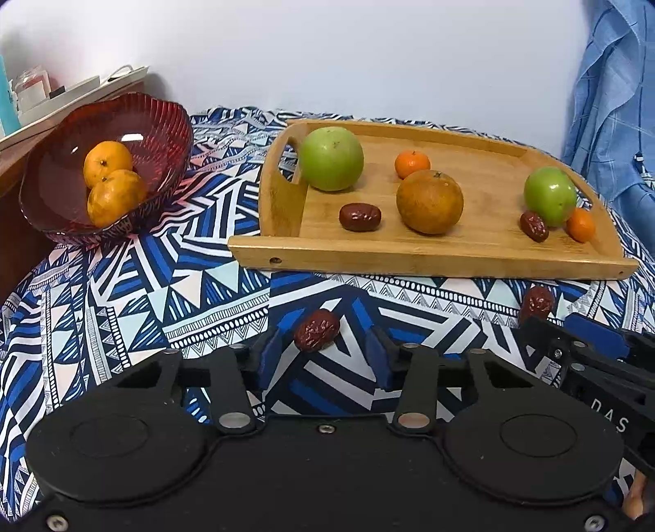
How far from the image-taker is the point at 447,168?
321 mm

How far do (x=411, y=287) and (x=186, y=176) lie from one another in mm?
282

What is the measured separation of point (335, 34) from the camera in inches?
17.88

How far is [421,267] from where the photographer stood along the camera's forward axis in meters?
0.199

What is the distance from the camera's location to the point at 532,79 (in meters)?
0.457

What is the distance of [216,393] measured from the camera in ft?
0.230

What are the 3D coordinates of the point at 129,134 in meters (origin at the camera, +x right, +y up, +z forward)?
(-0.246, 0.155, 0.302)

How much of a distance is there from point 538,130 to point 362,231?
2.051ft

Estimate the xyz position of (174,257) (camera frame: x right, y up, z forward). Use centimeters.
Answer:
(-12.5, 0.0, 23.0)

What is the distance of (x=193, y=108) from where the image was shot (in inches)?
21.95

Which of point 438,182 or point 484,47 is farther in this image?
point 484,47

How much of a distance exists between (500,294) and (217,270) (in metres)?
0.210

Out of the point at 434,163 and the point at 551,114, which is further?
the point at 551,114

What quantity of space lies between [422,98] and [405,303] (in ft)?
1.653

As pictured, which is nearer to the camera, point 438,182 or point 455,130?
point 438,182

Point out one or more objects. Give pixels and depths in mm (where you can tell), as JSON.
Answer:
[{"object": "red glass bowl", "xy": [50, 212]}, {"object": "patterned cloth", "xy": [122, 295], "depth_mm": 204}]

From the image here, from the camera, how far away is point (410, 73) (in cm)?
49.7

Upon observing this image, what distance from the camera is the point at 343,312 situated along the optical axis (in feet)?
0.629
